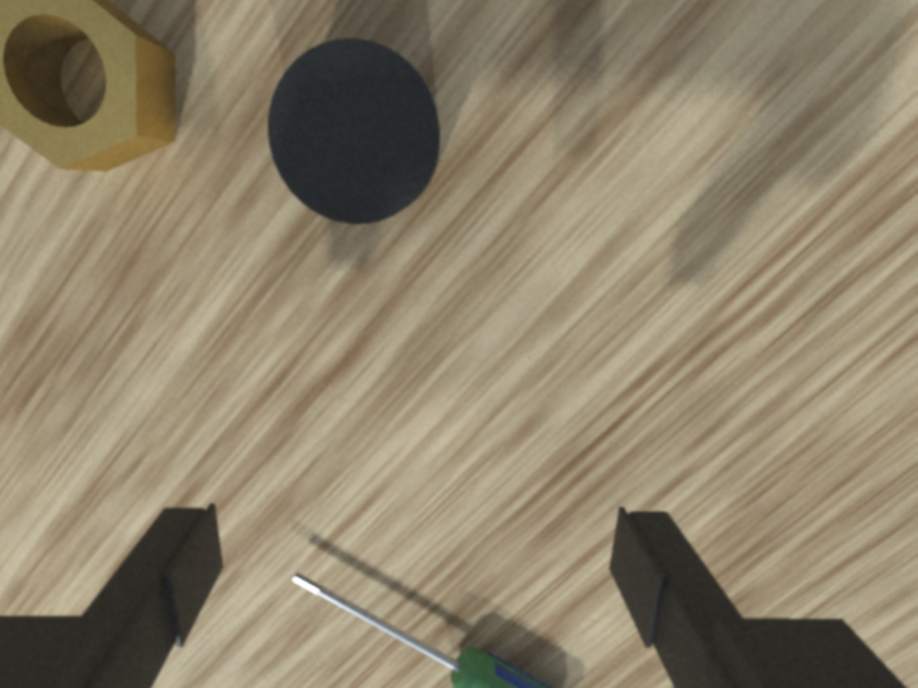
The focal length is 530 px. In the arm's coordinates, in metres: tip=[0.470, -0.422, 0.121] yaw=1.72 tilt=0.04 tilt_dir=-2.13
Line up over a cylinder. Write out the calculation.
Cylinder: pixel (354, 130)
Spot straight below the gripper: (425, 426)
Error right in the picture ≈ -0.017 m
Error up in the picture ≈ 0.089 m
Picture right, in the arm's axes = (cos(yaw), sin(yaw)) = (cos(1.72), sin(1.72)) = (-0.149, 0.989)
Picture up, in the arm's axes = (-sin(yaw), cos(yaw)) = (-0.989, -0.149)
Move = error right · picture right + error up · picture up = -0.017 · (-0.149, 0.989) + 0.089 · (-0.989, -0.149) = (-0.085, -0.030) m
New position = tip + move = (0.470, -0.422) + (-0.085, -0.030) = (0.385, -0.452) m
Length of the move = √((-0.085)² + (-0.030)²) = 0.090 m
Lined up before the move (within 0.02 m)? 0.090 ≥ 0.02, so no
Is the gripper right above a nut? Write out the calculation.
Nut: pixel (32, 83)
Spot straight below the gripper: (425, 426)
Error right in the picture ≈ -0.102 m
Error up in the picture ≈ 0.099 m
Picture right, in the arm's axes = (cos(yaw), sin(yaw)) = (cos(1.72), sin(1.72)) = (-0.149, 0.989)
Picture up, in the arm's axes = (-sin(yaw), cos(yaw)) = (-0.989, -0.149)
Move = error right · picture right + error up · picture up = -0.102 · (-0.149, 0.989) + 0.099 · (-0.989, -0.149) = (-0.083, -0.116) m
New position = tip + move = (0.470, -0.422) + (-0.083, -0.116) = (0.387, -0.538) m
Length of the move = √((-0.083)² + (-0.116)²) = 0.143 m
Lined up (within 0.02 m)? 0.143 ≥ 0.02, so no
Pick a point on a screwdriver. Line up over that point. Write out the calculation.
Screwdriver: pixel (472, 673)
Spot straight below the gripper: (425, 426)
Error right in the picture ≈ 0.019 m
Error up in the picture ≈ -0.090 m
Picture right, in the arm's axes = (cos(yaw), sin(yaw)) = (cos(1.72), sin(1.72)) = (-0.149, 0.989)
Picture up, in the arm's axes = (-sin(yaw), cos(yaw)) = (-0.989, -0.149)
Move = error right · picture right + error up · picture up = 0.019 · (-0.149, 0.989) + (-0.090) · (-0.989, -0.149) = (0.086, 0.032) m
New position = tip + move = (0.470, -0.422) + (0.086, 0.032) = (0.556, -0.390) m
Length of the move = √(0.086² + 0.032²) = 0.092 m
Lined up before the move (within 0.02 m)? 0.092 ≥ 0.02, so no
